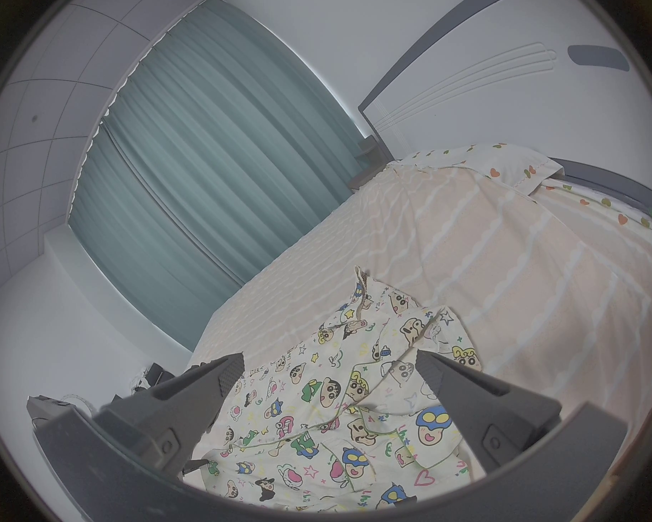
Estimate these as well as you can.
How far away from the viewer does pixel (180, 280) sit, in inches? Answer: Approximately 66.5 inches
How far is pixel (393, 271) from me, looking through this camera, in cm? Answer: Approximately 42.3 centimetres
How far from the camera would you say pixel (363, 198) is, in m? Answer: Approximately 0.779 metres
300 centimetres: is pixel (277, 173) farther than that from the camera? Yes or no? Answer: No
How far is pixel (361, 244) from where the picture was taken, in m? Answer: Approximately 0.628 metres
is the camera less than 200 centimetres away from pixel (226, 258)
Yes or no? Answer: Yes
